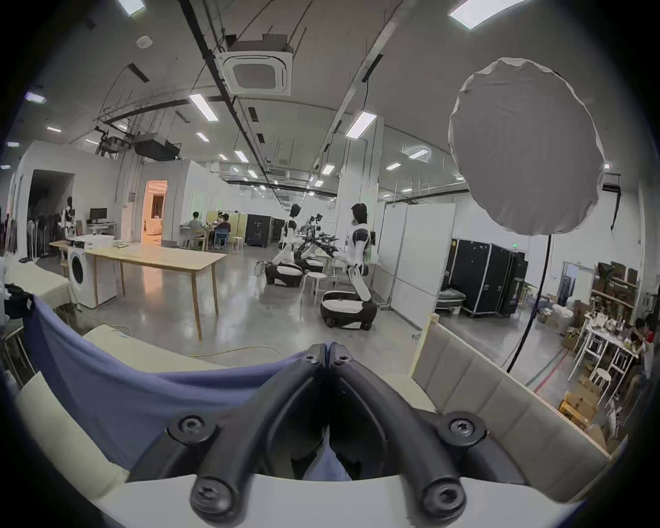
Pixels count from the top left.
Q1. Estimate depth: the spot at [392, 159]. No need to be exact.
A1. roughly 637 centimeters

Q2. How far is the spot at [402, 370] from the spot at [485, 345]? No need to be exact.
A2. roughly 163 centimeters

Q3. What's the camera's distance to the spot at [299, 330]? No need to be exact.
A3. roughly 217 centimeters

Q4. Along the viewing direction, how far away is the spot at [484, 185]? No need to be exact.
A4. roughly 74 centimeters

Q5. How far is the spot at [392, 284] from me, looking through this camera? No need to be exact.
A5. roughly 321 centimeters

